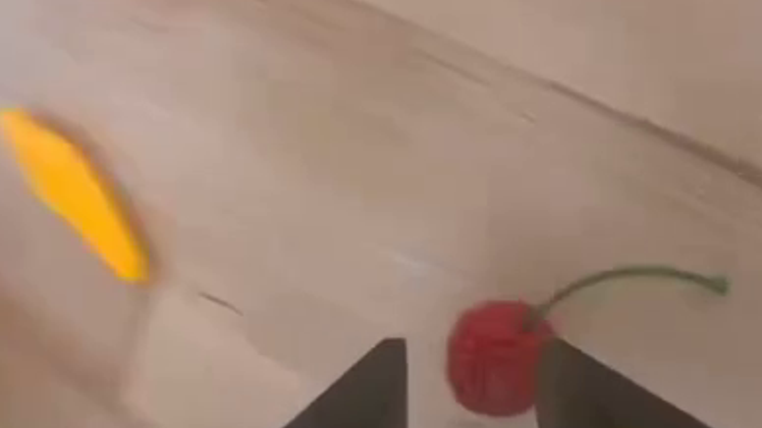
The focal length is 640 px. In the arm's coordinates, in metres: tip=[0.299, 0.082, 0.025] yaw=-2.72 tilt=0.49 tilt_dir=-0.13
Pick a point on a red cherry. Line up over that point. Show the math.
Red cherry: pixel (499, 334)
Going straight down, the gripper lands at: (533, 317)
Offset right in the picture ≈ -0.006 m
Offset up in the picture ≈ -0.003 m
Picture right, in the arm's axes = (cos(yaw), sin(yaw)) = (cos(-2.72), sin(-2.72)) = (-0.912, -0.409)
Picture up, in the arm's axes = (-sin(yaw), cos(yaw)) = (0.409, -0.912)
Move = offset right · picture right + offset up · picture up = -0.006 · (-0.912, -0.409) + (-0.003) · (0.409, -0.912) = (0.004, 0.005) m
New position = tip + move = (0.299, 0.082) + (0.004, 0.005) = (0.303, 0.087) m
Length of the move = √(0.004² + 0.005²) = 0.006 m
Lined up already (within 0.02 m)? 0.006 < 0.02, so yes
